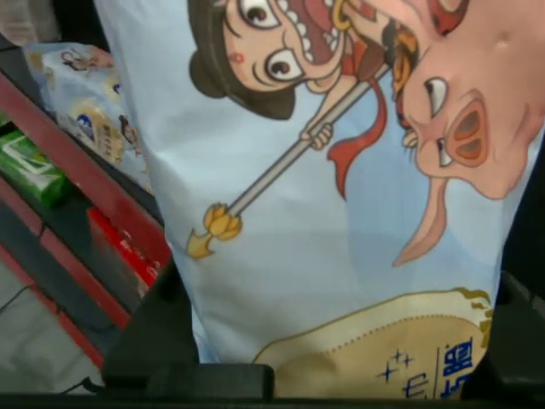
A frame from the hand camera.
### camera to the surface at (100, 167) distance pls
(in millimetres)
455 mm

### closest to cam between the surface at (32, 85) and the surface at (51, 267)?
The surface at (32, 85)

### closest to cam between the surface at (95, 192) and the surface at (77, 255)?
The surface at (95, 192)

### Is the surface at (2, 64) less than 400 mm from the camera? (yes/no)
No

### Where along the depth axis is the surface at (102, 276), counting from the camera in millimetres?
779 mm

